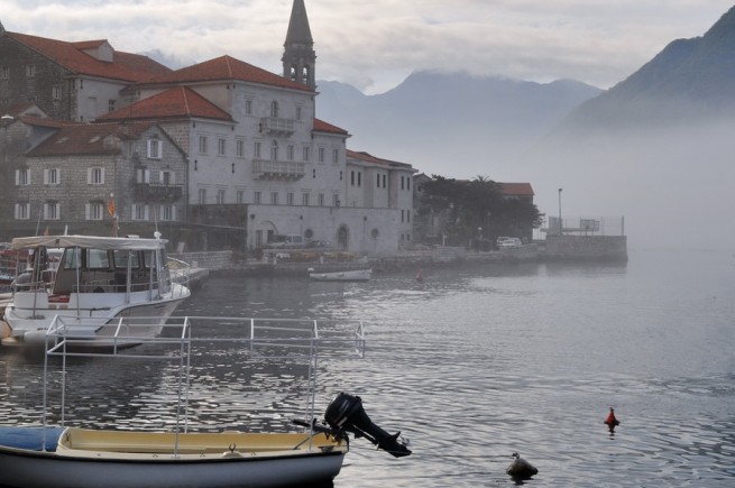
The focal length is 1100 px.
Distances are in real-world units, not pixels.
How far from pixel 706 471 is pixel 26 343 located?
23.7 metres

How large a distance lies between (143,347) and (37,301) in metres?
5.47

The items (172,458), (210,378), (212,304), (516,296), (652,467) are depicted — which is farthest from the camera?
(516,296)

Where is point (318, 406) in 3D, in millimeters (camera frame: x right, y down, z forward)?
(-1376, 4536, 30908)

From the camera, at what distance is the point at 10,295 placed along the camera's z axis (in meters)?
48.5

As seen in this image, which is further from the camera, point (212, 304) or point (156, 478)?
point (212, 304)

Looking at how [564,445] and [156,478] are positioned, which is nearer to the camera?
[156,478]

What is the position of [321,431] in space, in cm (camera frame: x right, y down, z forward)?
(-91, 371, 2197)

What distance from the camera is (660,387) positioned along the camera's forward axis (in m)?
36.2

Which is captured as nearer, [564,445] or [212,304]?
[564,445]

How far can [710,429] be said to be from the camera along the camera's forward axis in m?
29.0

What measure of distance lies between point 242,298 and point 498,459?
43.8 m

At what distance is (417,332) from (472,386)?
55.4 feet

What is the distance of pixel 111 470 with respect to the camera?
20358mm

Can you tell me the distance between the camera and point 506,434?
1081 inches

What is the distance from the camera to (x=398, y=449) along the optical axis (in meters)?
22.6

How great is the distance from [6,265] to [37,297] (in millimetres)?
25327

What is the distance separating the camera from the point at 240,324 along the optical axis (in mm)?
52876

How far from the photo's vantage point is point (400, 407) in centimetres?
3106

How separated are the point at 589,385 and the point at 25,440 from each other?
805 inches

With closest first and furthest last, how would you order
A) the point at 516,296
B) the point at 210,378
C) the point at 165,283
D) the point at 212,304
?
the point at 210,378
the point at 165,283
the point at 212,304
the point at 516,296

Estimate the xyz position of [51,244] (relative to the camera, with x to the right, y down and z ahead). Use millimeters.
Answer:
(-10620, -2, 37109)

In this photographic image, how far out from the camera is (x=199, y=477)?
20.6 meters
